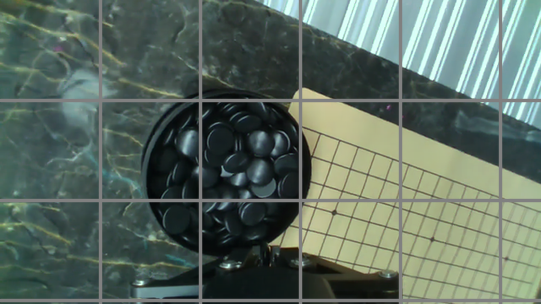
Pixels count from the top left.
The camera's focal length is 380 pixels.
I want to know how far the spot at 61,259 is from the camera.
roughly 30.5 centimeters
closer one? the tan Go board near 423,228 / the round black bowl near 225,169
the round black bowl
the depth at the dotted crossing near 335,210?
roughly 38.6 centimeters
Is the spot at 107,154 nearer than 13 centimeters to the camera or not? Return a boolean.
false
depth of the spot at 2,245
roughly 28.9 centimeters
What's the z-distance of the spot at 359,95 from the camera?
roughly 37.4 centimeters
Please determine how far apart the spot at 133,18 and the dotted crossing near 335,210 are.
roughly 25.2 centimeters
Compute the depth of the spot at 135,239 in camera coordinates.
roughly 32.3 centimeters
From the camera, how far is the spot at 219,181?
roughly 29.9 centimeters
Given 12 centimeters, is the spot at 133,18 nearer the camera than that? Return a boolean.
false
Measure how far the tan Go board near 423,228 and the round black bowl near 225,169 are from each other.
roughly 25.8 centimeters
